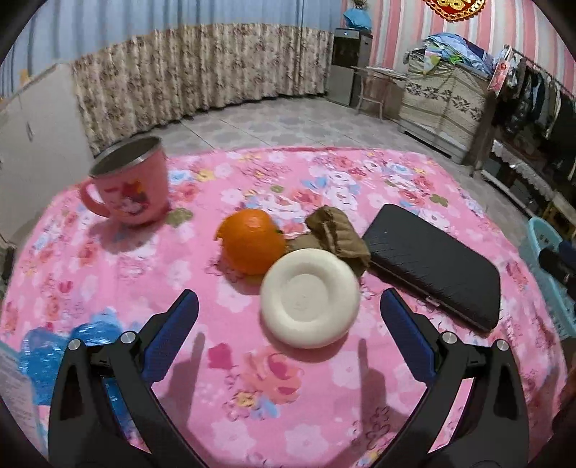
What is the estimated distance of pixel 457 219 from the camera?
0.214m

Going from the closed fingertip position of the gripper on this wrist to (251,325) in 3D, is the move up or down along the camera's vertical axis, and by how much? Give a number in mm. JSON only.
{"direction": "down", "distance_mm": 27}

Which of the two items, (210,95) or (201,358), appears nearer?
(201,358)

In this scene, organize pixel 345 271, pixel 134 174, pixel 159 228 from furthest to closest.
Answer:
pixel 159 228, pixel 134 174, pixel 345 271

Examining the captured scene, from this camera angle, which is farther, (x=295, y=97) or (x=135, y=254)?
(x=295, y=97)

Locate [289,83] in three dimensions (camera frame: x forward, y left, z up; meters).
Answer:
(2.230, -0.022, 1.716)

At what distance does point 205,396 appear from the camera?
0.096 m

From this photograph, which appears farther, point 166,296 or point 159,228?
point 159,228

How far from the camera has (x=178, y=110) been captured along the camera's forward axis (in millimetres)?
1669

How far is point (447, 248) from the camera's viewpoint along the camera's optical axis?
0.167m

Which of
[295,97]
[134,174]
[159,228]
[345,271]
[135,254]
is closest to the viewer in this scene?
[345,271]

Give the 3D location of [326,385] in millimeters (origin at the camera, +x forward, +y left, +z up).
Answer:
(106, -23, -92)

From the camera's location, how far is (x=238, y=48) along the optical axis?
1.619 metres

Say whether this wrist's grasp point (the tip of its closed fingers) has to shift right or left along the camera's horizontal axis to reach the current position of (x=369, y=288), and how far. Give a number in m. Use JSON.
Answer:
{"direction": "right", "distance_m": 0.061}

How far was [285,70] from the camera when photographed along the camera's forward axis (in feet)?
6.857

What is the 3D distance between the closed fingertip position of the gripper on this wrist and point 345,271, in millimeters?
37

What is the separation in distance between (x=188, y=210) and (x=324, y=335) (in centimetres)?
16.9

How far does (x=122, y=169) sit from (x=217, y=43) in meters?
2.199

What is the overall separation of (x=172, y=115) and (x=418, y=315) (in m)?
2.246

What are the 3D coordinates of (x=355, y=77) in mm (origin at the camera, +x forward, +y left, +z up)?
(2064, -788, 1765)

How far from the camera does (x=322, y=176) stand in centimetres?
25.3

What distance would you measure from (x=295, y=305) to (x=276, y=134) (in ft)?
5.203

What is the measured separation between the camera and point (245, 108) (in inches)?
79.26

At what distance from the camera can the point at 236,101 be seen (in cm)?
204.8

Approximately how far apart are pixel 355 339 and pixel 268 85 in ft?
8.604

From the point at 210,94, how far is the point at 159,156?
7.167 ft

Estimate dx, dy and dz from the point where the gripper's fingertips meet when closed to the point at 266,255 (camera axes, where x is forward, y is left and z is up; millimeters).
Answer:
(9, 14, 18)
